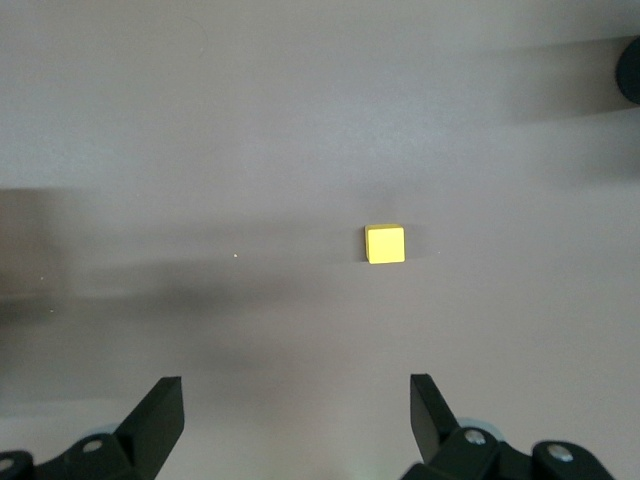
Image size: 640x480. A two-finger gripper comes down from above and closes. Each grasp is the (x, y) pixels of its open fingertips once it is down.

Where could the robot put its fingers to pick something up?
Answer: [[358, 243], [406, 239]]

